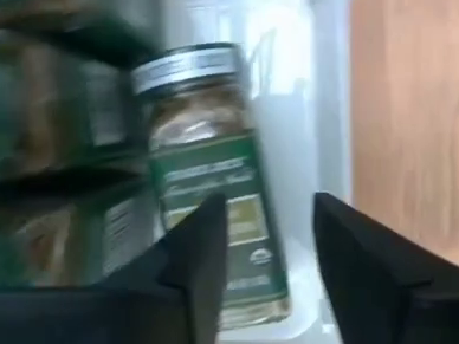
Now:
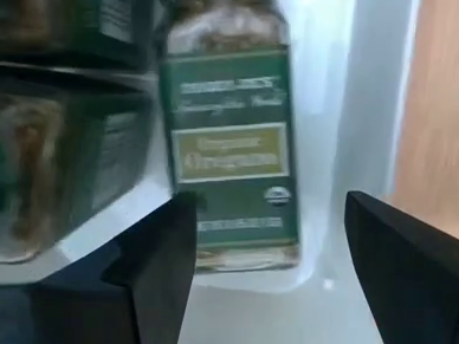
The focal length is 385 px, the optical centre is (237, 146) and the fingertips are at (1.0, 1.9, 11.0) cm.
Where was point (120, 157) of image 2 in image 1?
[126, 237]
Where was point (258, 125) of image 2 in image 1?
[235, 199]
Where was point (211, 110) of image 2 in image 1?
[193, 192]
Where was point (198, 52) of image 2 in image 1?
[178, 145]
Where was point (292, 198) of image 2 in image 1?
[275, 257]
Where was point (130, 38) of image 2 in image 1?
[123, 137]
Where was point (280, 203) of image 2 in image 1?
[265, 263]
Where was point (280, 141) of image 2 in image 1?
[256, 210]
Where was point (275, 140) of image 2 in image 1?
[251, 210]
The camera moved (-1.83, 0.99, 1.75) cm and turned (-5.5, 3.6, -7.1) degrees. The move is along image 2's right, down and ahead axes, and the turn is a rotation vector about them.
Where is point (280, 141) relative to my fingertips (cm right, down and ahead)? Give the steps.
In image 1: (256, 210)
Lens distortion: small
With the camera's turn undone = (256, 210) rotated by (5.5, -3.6, 7.1) degrees = (226, 173)
Disparity in x = 226 - 280 = -54 px
Pixels from centre = 226 - 237 = -11 px
Depth = (focal length · move right - pixels from centre · move ahead) / disparity = (385 · (-1.83) - (-11) · 1.75) / (-54) = (-704.55 - (-19.25)) / (-54) = -685.3 / (-54) = 12.7 cm
Right of the camera = (x - centre x) · depth / focal length = (280 - 237) · 12.7 / 385 = 1.4 cm
Down from the camera = (y - centre y) · depth / focal length = (141 - 146) · 12.7 / 385 = -0.2 cm
Offset = (right, down, depth) - fingertips = (1.4, -0.2, 12.7) - (1.0, 1.9, 11.0) = (0.4, -2.1, 1.7) cm
Between the fingers? no
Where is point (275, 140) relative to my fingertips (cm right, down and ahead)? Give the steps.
In image 1: (251, 210)
Lens distortion: small
With the camera's turn undone = (251, 210) rotated by (5.5, -3.6, 7.1) degrees = (221, 172)
Disparity in x = 221 - 275 = -54 px
Pixels from centre = 221 - 237 = -16 px
Depth = (focal length · move right - pixels from centre · move ahead) / disparity = (385 · (-1.83) - (-16) · 1.75) / (-54) = (-704.55 - (-28)) / (-54) = -676.55 / (-54) = 12.5 cm
Right of the camera = (x - centre x) · depth / focal length = (275 - 237) · 12.5 / 385 = 1.2 cm
Down from the camera = (y - centre y) · depth / focal length = (140 - 146) · 12.5 / 385 = -0.2 cm
Offset = (right, down, depth) - fingertips = (1.2, -0.2, 12.5) - (1.0, 1.9, 11.0) = (0.2, -2.1, 1.5) cm
Between the fingers? no
